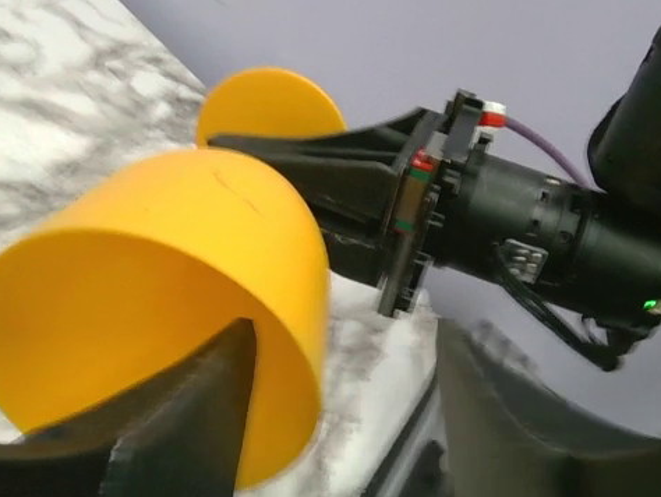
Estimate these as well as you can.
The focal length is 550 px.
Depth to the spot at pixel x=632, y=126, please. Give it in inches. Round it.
8 inches

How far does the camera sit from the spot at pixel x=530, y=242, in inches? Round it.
9 inches

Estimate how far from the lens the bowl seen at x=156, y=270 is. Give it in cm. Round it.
13 centimeters

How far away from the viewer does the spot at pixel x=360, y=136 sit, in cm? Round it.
26 centimeters

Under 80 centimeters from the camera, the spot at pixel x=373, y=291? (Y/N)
Y

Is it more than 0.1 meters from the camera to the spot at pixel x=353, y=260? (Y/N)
Y

